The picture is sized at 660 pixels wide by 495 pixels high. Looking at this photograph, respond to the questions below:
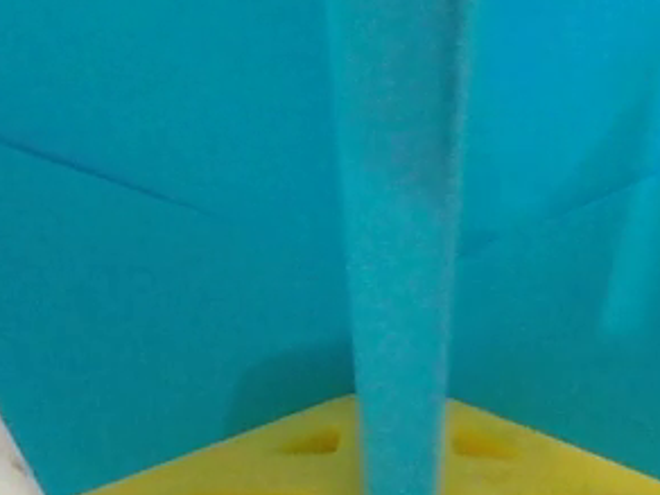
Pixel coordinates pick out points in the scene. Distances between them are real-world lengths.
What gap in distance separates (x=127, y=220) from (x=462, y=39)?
0.037 meters

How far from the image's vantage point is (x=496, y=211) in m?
0.087

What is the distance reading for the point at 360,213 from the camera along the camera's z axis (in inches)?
3.47

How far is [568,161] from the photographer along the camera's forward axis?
85 millimetres

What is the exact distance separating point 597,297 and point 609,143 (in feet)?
0.051

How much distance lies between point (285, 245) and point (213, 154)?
0.038ft

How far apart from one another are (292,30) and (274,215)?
1.8 centimetres

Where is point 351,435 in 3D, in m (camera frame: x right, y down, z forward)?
(0.002, 0.017, 0.082)

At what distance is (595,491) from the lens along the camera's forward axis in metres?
0.071

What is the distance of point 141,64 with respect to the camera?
85 mm

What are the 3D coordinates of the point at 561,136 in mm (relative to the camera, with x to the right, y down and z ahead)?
(23, -11, 85)

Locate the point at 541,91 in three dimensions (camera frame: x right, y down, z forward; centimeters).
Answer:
(2.0, -1.5, 8.3)

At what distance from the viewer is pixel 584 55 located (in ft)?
0.271

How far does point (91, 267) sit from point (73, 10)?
2.5 cm

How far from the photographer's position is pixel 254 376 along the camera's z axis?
0.093 metres

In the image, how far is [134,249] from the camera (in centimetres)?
9.0

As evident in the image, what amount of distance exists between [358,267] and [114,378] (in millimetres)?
27

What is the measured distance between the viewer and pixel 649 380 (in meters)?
0.091
